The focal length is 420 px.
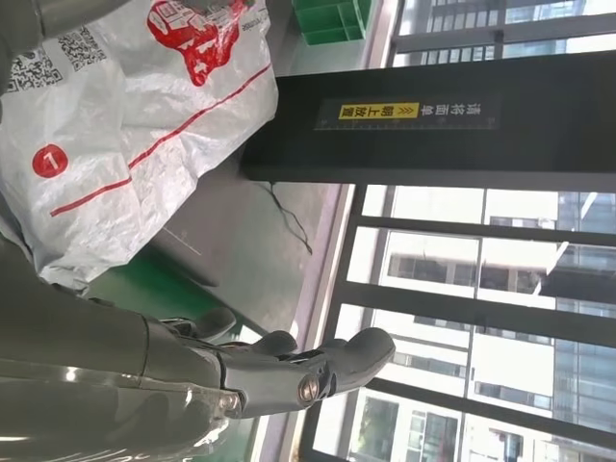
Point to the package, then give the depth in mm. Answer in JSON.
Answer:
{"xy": [134, 125], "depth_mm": 292}

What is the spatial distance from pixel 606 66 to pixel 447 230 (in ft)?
10.66

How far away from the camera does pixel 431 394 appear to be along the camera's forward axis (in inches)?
118.31

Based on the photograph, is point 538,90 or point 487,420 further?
point 487,420

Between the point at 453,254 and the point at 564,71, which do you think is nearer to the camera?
the point at 564,71

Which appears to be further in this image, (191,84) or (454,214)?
(454,214)

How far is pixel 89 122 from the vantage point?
248mm

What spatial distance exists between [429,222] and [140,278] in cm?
337.0

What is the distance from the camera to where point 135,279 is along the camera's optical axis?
49.1 cm

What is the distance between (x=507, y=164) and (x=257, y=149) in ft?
0.95

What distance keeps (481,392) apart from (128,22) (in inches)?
125.93

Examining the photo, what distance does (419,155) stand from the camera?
461 millimetres

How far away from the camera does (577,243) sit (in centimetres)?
317.9

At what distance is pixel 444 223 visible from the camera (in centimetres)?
358.8

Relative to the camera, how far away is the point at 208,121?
0.36 meters

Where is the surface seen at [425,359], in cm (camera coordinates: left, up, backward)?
(-87.0, -95.5, -312.3)

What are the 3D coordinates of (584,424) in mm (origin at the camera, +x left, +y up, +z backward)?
(-1714, -1207, -2659)

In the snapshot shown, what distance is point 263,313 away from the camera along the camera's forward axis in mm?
712
